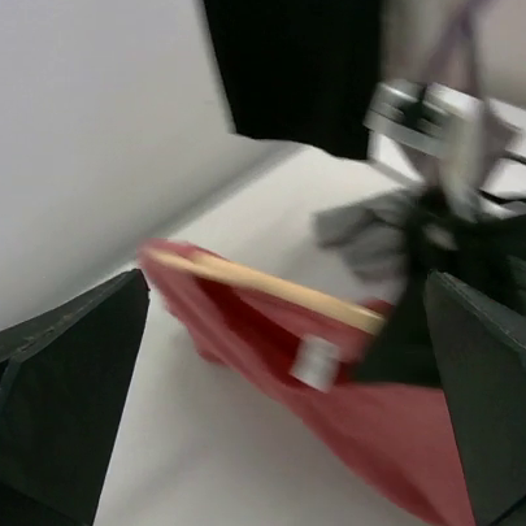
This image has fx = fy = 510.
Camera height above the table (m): 0.563
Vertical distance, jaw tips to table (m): 0.447
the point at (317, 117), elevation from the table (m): 0.299
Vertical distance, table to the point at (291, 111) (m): 0.303
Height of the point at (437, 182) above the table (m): 0.392
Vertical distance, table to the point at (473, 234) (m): 0.378
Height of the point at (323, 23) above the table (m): 0.384
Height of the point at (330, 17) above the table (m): 0.390
